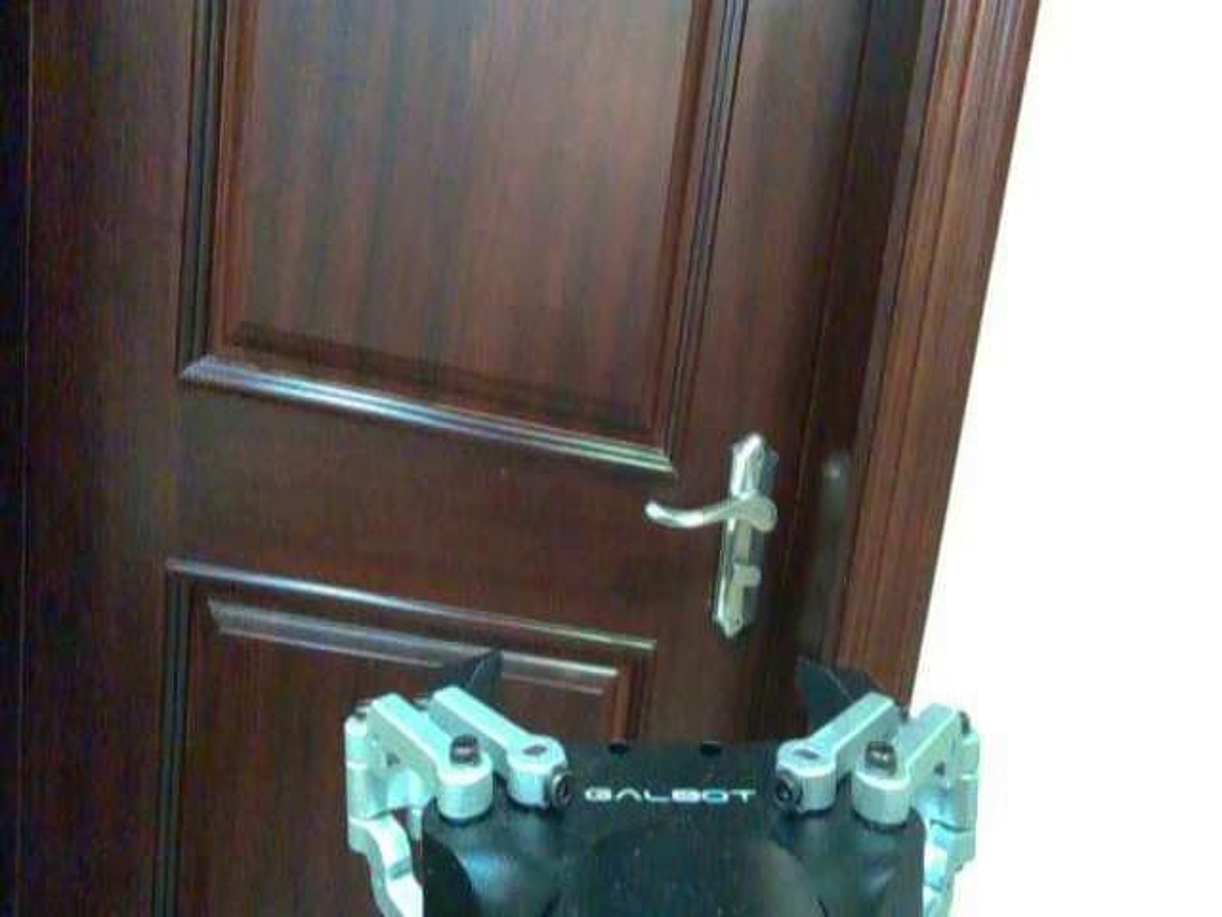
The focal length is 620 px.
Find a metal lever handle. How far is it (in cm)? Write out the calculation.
Location: (757, 511)
Endpoints: (646, 507), (776, 513)
Apparent size = sqrt((776 - 646)^2 + (513 - 507)^2) = 130 px
Real size ≈ 10.8 cm
Distance = focal length * real size / apparent size = 620 * 10.8 / 130 = 51.5 cm
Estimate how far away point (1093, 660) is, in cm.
50.5
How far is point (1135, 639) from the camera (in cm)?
50.9
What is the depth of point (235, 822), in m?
0.544
